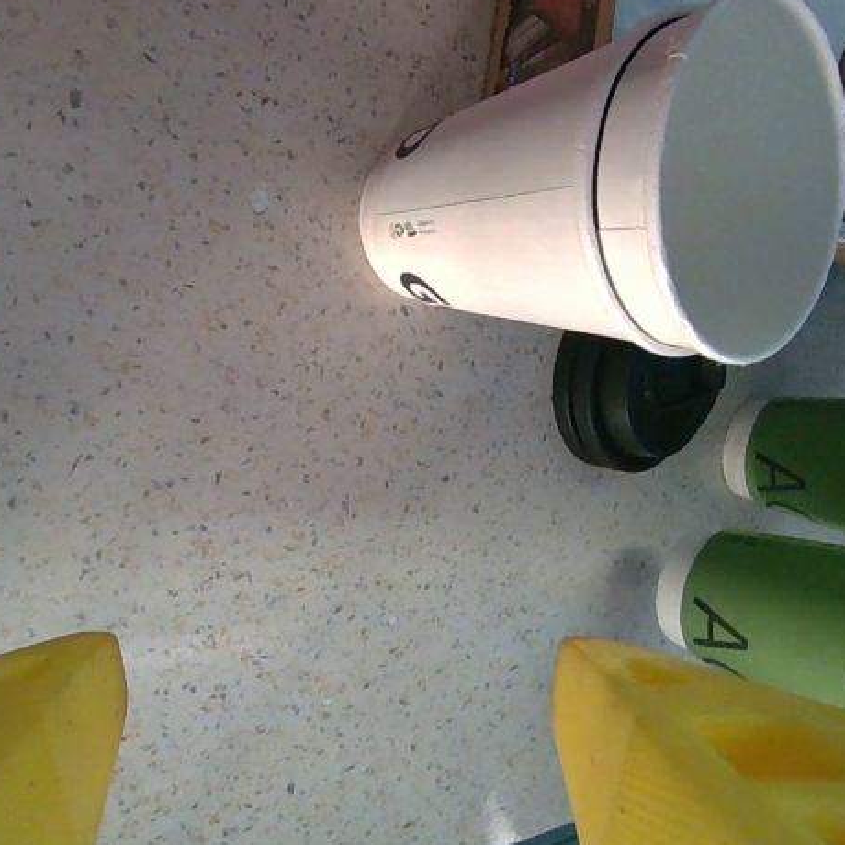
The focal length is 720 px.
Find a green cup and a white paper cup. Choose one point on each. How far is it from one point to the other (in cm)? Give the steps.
Green cup: pixel (831, 461), depth ≈ 36.8 cm
White paper cup: pixel (647, 195), depth ≈ 15.1 cm
Gap across the image ≈ 20.7 cm
Depth gap = 36.8 − 15.1 = 21.7 cm
Total distance = √(gap across the image² + depth gap²) = √(20.7² + 21.7²) = 30.0 cm
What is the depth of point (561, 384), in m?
0.326
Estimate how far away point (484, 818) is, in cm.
34.6
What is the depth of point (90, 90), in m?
0.206
